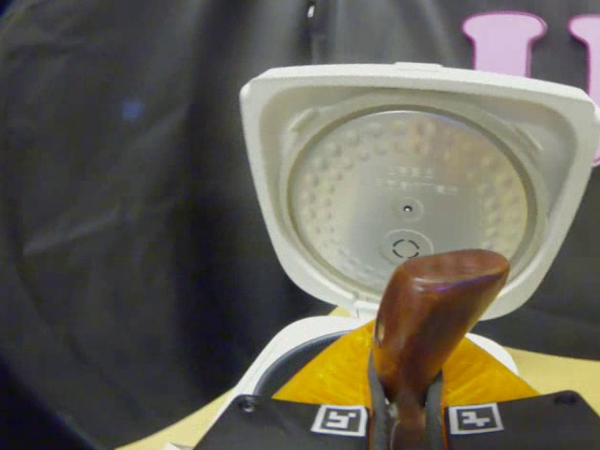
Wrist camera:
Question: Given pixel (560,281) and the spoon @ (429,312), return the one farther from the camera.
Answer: pixel (560,281)

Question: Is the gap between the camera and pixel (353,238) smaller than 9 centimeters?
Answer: no

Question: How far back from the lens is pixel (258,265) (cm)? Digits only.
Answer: 65.9

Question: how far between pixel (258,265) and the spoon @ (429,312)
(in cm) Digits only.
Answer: 60.8

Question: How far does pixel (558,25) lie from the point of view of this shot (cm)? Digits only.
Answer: 22.8

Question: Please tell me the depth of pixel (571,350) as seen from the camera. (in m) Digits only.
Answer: 0.356

